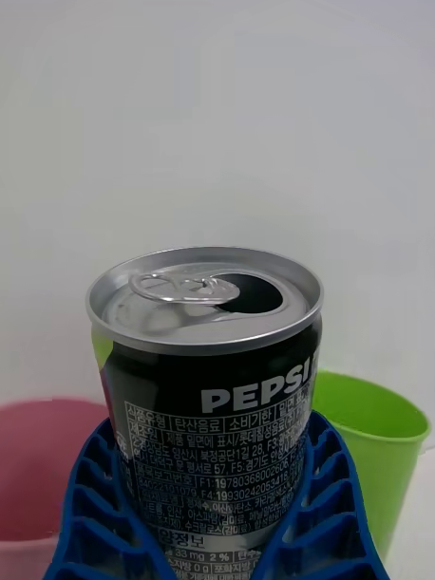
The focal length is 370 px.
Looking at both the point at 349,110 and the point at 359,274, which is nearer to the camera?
the point at 349,110

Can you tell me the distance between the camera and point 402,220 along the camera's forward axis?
0.539 metres

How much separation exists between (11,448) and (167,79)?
36.2cm

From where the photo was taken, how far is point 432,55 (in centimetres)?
48.9

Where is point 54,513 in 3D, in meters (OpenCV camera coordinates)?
(-0.156, 0.214, 0.354)

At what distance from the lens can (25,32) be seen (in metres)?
0.288

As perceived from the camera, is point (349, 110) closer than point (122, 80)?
No

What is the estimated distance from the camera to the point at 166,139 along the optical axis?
0.355 meters

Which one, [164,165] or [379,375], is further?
[379,375]

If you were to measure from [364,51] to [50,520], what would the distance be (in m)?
0.609

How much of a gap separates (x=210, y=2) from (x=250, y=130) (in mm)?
118

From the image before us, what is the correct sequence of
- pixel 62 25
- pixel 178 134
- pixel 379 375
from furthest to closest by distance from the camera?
1. pixel 379 375
2. pixel 178 134
3. pixel 62 25

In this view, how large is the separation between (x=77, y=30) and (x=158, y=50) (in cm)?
6.9

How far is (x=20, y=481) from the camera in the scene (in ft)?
1.103

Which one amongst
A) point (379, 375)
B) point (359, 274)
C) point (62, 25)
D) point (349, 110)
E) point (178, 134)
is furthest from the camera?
point (379, 375)

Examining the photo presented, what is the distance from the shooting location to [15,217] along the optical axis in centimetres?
31.0

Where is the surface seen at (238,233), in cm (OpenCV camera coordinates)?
(2.4, -6.2, 41.4)

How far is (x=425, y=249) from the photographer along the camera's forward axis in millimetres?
581

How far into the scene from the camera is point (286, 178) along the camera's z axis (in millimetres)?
428

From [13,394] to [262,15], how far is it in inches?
17.33

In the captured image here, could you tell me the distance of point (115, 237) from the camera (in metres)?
0.352

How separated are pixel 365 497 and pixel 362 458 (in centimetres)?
4.9

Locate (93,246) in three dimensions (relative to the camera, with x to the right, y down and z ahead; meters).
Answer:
(-0.114, -0.040, 0.344)
